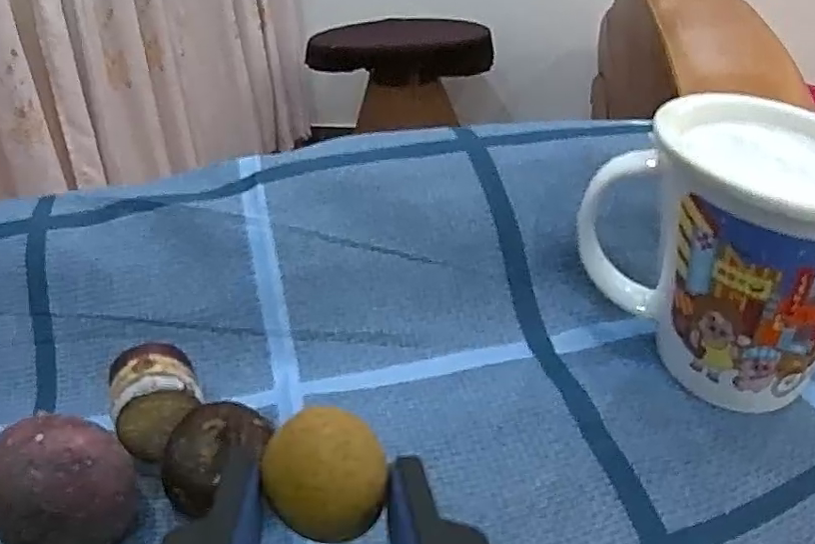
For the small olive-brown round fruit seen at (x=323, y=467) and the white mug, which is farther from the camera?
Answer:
the white mug
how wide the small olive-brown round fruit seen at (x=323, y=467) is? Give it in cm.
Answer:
roughly 2.5 centimetres
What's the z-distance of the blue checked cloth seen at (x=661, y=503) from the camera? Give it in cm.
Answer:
roughly 17.0 centimetres
